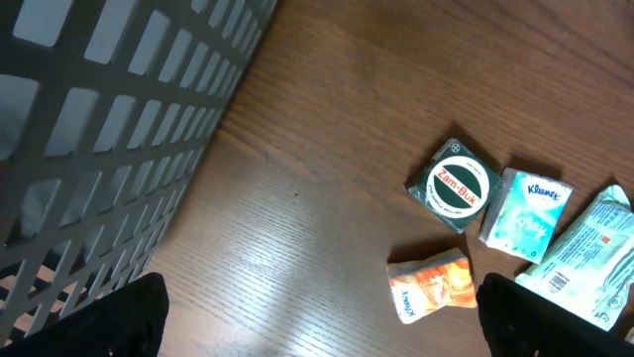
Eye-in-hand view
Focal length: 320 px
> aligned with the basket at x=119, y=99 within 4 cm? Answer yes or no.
No
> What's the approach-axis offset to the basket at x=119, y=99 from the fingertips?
6.1 cm more.
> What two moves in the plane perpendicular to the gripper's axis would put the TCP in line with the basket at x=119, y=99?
The gripper should go 8.1 cm to the left and 4.4 cm up.
